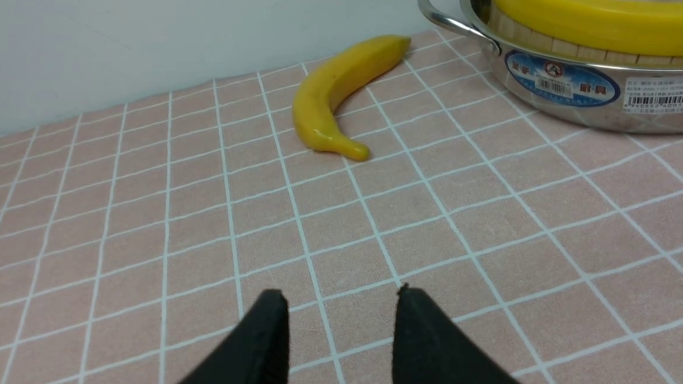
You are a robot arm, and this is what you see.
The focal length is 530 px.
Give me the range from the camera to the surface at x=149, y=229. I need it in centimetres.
Estimated at 38.0 cm.
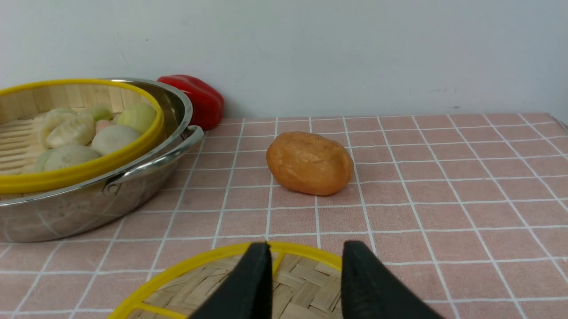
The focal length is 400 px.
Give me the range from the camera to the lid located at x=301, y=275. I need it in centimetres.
Estimated at 31.6 cm.
